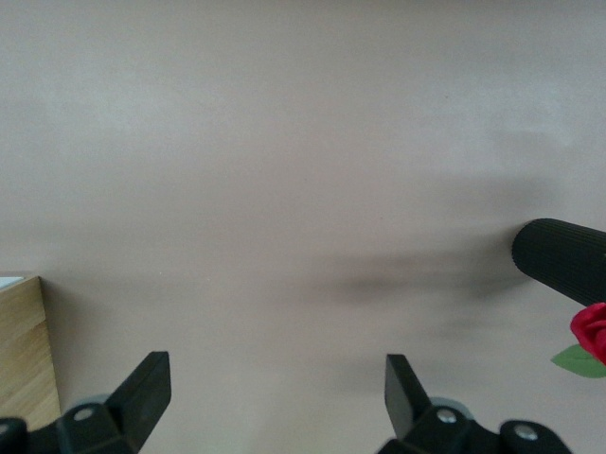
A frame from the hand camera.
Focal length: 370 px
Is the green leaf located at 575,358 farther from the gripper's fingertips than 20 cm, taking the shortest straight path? Yep.
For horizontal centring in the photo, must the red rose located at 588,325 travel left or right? Left.
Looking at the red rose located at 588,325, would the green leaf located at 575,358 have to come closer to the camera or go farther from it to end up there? Closer.
